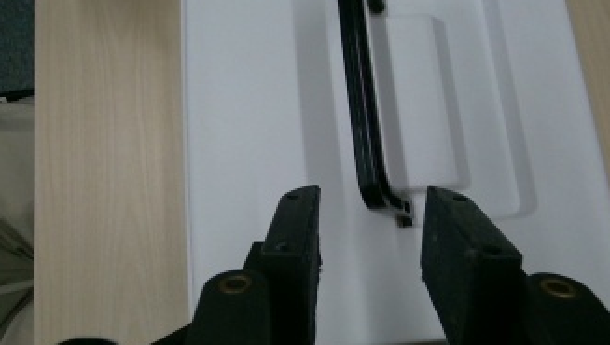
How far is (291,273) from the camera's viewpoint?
7.1 cm

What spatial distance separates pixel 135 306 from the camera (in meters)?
0.30

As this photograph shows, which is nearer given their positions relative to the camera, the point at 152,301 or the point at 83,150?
the point at 152,301

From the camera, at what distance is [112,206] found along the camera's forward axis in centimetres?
31.4

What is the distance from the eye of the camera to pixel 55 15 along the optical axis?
1.160 ft

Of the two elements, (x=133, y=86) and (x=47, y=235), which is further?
(x=133, y=86)

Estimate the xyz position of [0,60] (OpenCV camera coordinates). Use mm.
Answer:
(-777, -286, 1100)

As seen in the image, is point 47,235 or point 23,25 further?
point 23,25

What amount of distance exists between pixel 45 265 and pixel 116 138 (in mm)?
106

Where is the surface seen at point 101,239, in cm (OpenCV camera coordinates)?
(-15.0, 5.0, 30.8)

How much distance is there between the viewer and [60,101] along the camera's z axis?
0.34 metres

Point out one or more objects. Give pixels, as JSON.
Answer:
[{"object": "lid", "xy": [245, 105]}]

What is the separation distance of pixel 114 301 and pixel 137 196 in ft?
0.25

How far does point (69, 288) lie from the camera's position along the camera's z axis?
11.81 inches

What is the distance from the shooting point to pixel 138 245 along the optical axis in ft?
1.00

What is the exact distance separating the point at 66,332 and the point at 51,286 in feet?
0.12

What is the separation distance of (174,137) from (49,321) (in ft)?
0.52

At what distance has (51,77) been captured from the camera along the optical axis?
34.0cm
